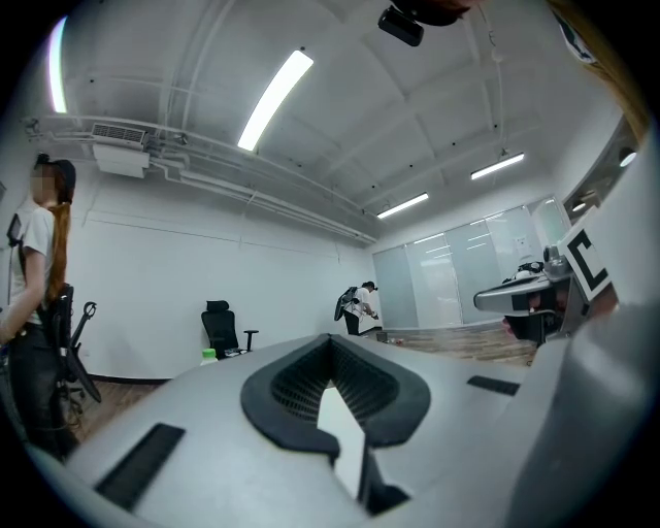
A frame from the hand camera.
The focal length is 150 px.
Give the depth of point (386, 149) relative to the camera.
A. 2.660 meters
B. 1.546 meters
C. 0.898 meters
A
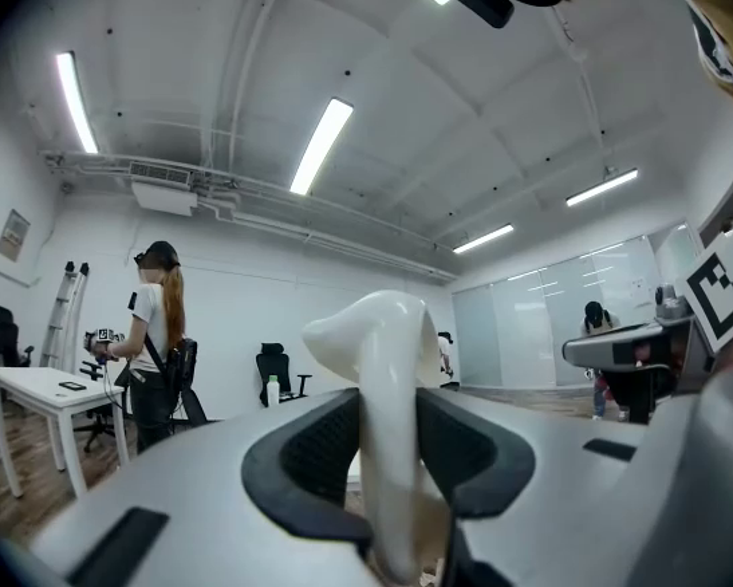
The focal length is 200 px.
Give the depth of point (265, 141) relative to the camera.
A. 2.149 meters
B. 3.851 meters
A
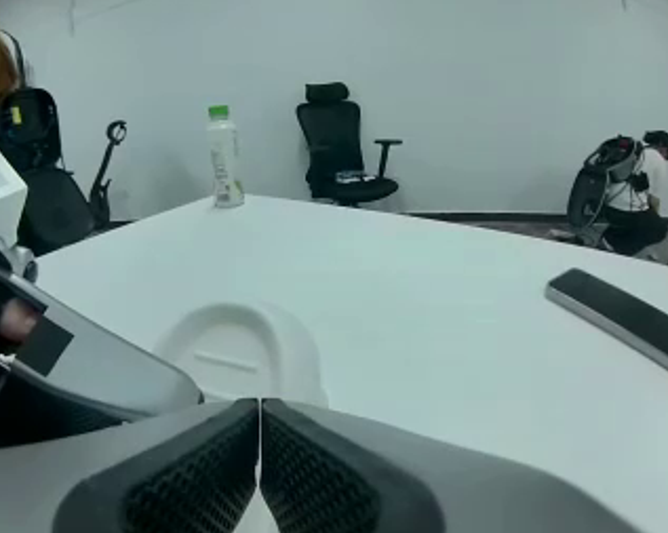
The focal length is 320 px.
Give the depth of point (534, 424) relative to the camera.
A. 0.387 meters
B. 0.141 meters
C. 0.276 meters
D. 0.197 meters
D
